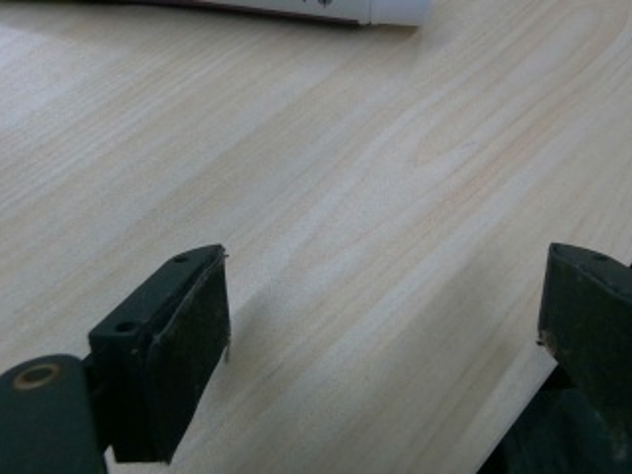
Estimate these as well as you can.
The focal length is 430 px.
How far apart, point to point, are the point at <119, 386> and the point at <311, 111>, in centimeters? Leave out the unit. 10.3
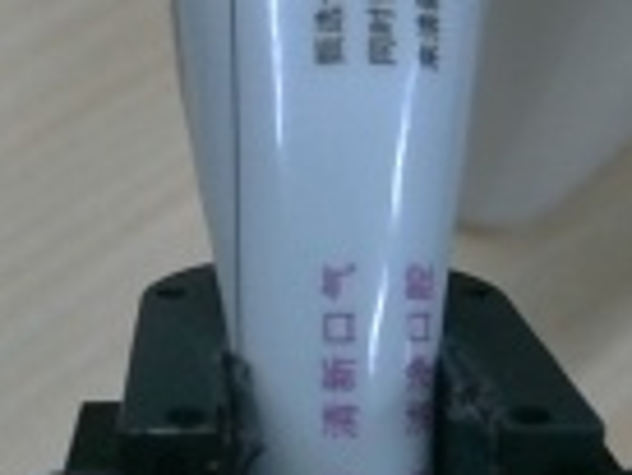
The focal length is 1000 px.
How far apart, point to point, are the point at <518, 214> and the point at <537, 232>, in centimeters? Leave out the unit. 0.6
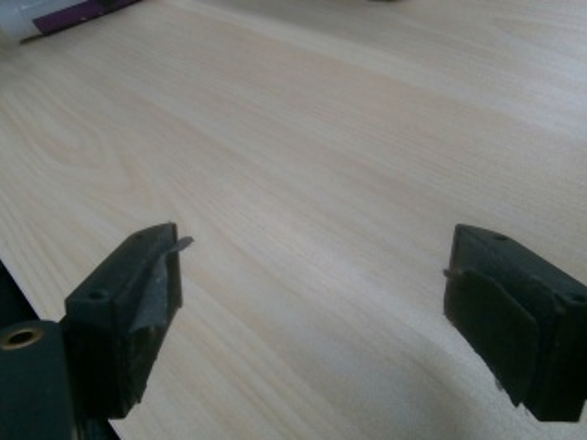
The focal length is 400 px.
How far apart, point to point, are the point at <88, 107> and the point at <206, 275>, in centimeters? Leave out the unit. 14.9
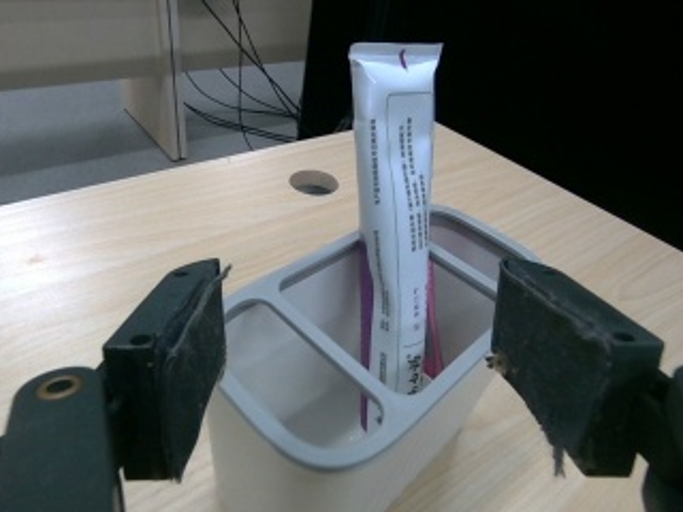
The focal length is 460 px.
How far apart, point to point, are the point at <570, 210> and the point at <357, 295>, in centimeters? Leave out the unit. 36.3
